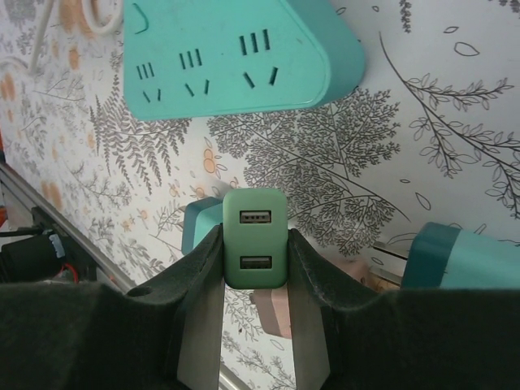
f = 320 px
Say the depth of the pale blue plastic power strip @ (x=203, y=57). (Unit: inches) Approx. 5.9 inches.
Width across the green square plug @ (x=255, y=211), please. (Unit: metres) Approx. 0.025 metres.
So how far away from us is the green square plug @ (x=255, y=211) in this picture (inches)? Approx. 5.0 inches.
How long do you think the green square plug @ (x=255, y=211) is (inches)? Approx. 1.6 inches.
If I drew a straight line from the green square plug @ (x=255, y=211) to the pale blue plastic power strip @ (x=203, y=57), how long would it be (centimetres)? Approx. 8.0 centimetres.
